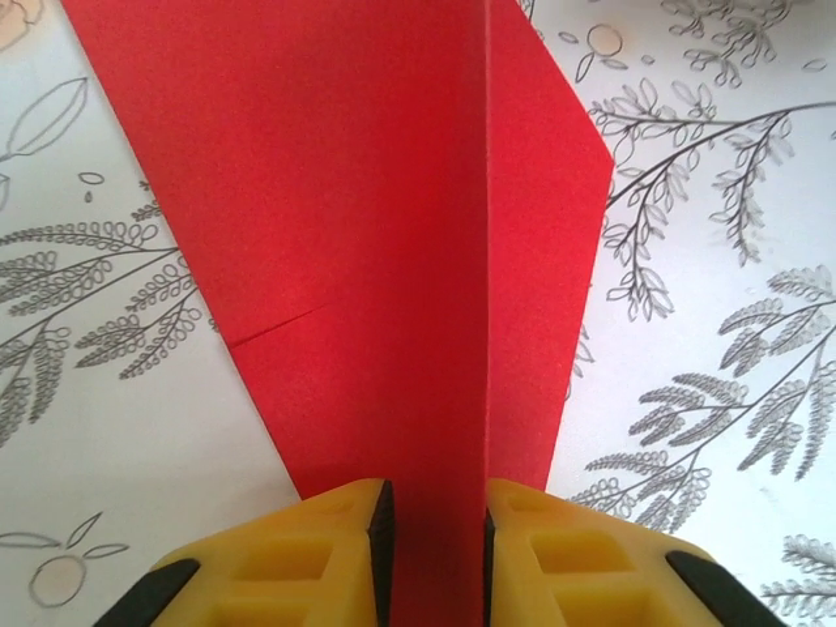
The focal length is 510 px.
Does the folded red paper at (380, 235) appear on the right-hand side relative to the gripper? no
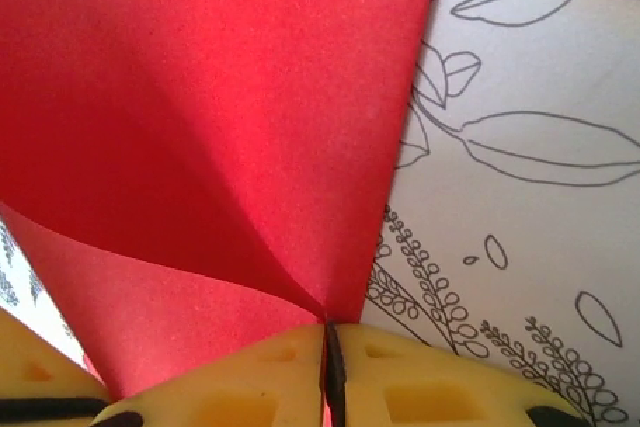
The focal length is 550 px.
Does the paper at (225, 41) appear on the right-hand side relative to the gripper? no
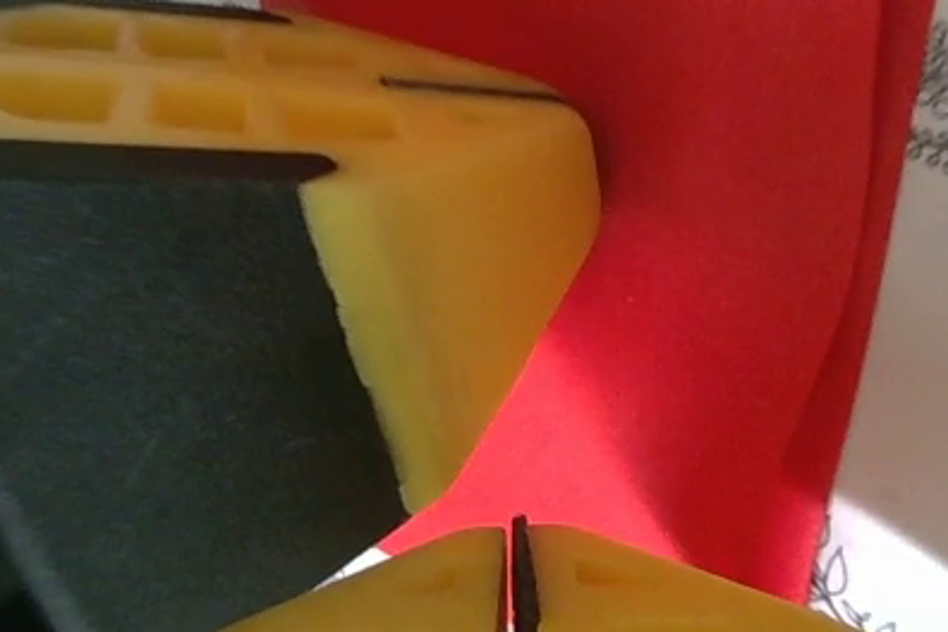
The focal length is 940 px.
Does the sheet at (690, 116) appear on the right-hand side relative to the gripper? yes
